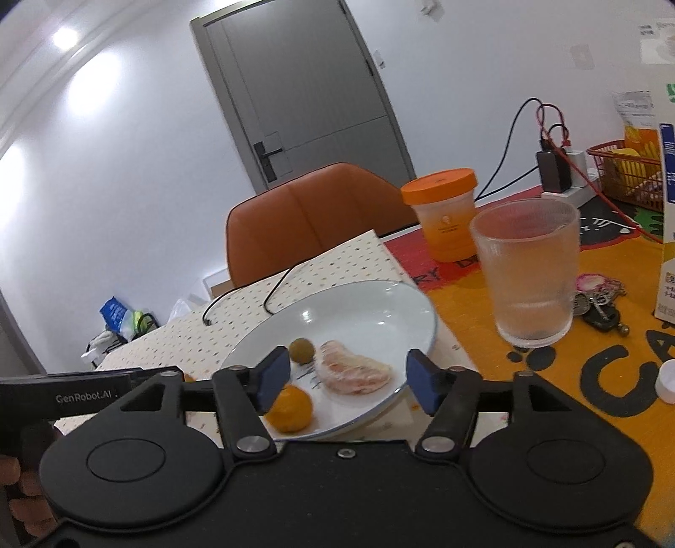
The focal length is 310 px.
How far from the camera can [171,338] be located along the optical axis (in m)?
0.52

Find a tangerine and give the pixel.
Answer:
(289, 409)

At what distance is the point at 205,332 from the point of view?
48.1cm

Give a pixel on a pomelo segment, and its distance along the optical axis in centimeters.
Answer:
[355,372], 23.6 centimeters

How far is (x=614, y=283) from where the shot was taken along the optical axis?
8.79 inches

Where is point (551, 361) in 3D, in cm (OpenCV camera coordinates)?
(15.4, 6.2, 19.5)

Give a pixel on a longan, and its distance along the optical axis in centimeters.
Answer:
(302, 350), 29.4 centimeters

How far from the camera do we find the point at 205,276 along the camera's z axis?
1.79 meters

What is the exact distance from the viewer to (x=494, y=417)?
0.17 m

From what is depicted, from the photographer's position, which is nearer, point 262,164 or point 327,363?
point 327,363

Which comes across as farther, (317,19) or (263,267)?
(317,19)

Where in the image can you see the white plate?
[380,304]

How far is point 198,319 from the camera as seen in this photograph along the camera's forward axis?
0.56 m

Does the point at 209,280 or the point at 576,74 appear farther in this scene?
the point at 209,280

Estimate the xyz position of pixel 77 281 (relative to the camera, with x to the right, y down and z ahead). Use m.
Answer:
(-1.931, 0.018, 1.651)

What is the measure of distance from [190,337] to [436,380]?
502 mm

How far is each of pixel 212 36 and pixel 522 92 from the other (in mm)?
1674

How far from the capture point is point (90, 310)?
1734 mm

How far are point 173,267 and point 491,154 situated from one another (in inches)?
70.37

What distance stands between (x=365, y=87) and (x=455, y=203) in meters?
1.53

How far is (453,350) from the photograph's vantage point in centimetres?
24.4
